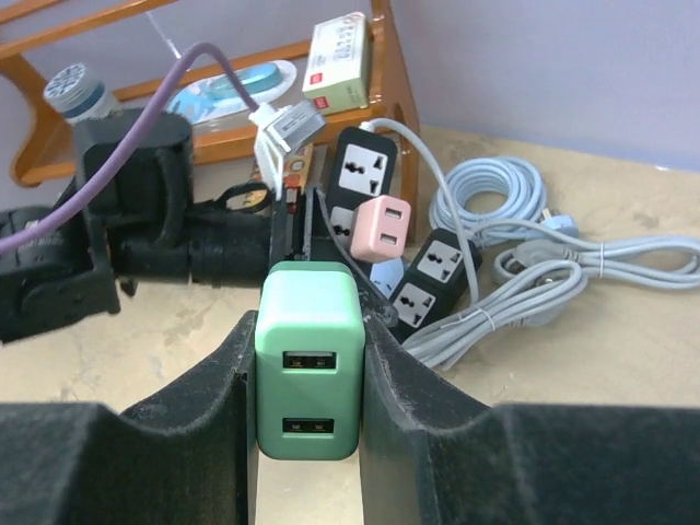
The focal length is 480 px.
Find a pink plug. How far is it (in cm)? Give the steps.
Position in the image: (383, 213)
Edges: (375, 263), (385, 195)
Apparent size = √((385 − 375)² + (263 − 195)²) = 69 px
True size ≈ 4.6 cm
Distance from the camera = focal length × true size ÷ apparent size = 480 × 4.6 ÷ 69 = 32.0 cm
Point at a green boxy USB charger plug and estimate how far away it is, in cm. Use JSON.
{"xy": [308, 323], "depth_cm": 10.8}
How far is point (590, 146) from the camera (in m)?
0.51
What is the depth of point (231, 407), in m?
0.08
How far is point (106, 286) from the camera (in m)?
0.30
